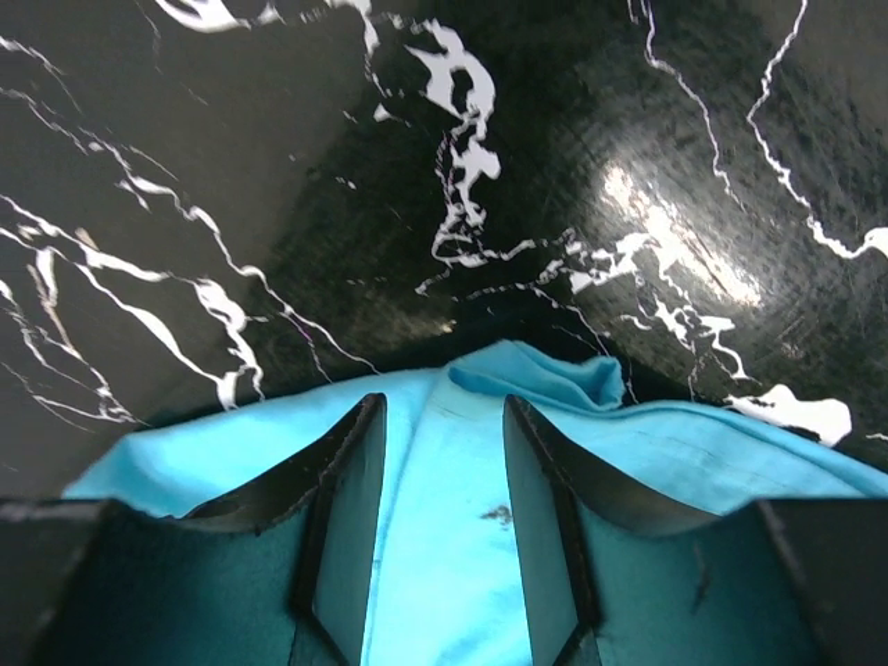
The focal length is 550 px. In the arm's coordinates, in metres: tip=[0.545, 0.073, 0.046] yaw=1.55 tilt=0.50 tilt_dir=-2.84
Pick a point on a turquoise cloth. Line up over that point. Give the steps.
Turquoise cloth: pixel (446, 588)
Spot straight below the gripper: (460, 364)
Gap right in the picture: about -0.008 m
Gap up in the picture: about -0.106 m
Picture right, in the arm's axes = (cos(yaw), sin(yaw)) = (cos(1.55), sin(1.55)) = (0.021, 1.000)
Picture up, in the arm's axes = (-sin(yaw), cos(yaw)) = (-1.000, 0.021)
Move = gap right * picture right + gap up * picture up = -0.008 * (0.021, 1.000) + (-0.106) * (-1.000, 0.021) = (0.106, -0.010) m
Target = tip + move = (0.545, 0.073) + (0.106, -0.010) = (0.651, 0.063) m
Distance to move = sqrt(0.106^2 + (-0.010)^2) = 0.106 m
Already lined up (within 0.02 m)? 0.106 >= 0.02, so no
